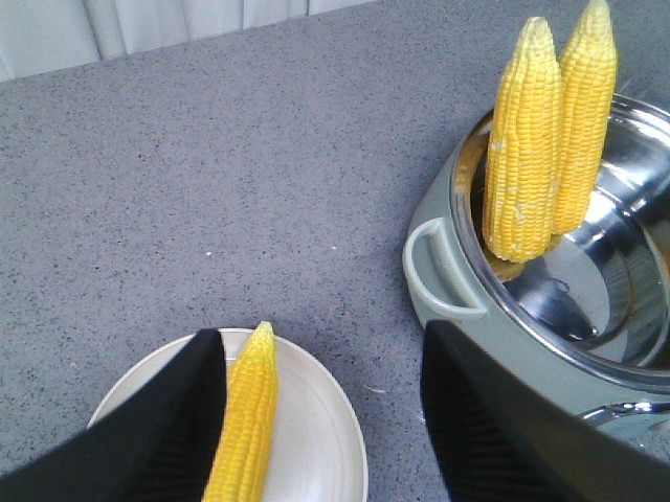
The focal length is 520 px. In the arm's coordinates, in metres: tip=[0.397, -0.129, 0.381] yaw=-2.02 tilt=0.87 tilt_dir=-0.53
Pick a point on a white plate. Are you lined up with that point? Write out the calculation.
White plate: pixel (317, 459)
Where the gripper would land, going straight down: (275, 458)
Offset right in the image ≈ 0.030 m
Offset up in the image ≈ 0.000 m
Image right, in the arm's axes = (cos(yaw), sin(yaw)) = (cos(-2.02), sin(-2.02)) = (-0.434, -0.901)
Image up, in the arm's axes = (-sin(yaw), cos(yaw)) = (0.901, -0.434)
Move = offset right * image right + offset up * image up = 0.030 * (-0.434, -0.901) + 0.000 * (0.901, -0.434) = (-0.013, -0.027) m
Target = tip + move = (0.397, -0.129) + (-0.013, -0.027) = (0.384, -0.156) m
Distance to move = sqrt((-0.013)^2 + (-0.027)^2) = 0.030 m
Lined up (within 0.02 m)? 0.030 >= 0.02, so no
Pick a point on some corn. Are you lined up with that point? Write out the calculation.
Corn: pixel (243, 452)
Where the gripper would land, going straight down: (275, 458)
Offset right in the image ≈ -0.022 m
Offset up in the image ≈ 0.000 m
Image right, in the arm's axes = (cos(yaw), sin(yaw)) = (cos(-2.02), sin(-2.02)) = (-0.434, -0.901)
Image up, in the arm's axes = (-sin(yaw), cos(yaw)) = (0.901, -0.434)
Move = offset right * image right + offset up * image up = -0.022 * (-0.434, -0.901) + 0.000 * (0.901, -0.434) = (0.010, 0.020) m
Target = tip + move = (0.397, -0.129) + (0.010, 0.020) = (0.407, -0.109) m
Distance to move = sqrt(0.010^2 + 0.020^2) = 0.022 m
Lined up (within 0.02 m)? 0.022 >= 0.02, so no
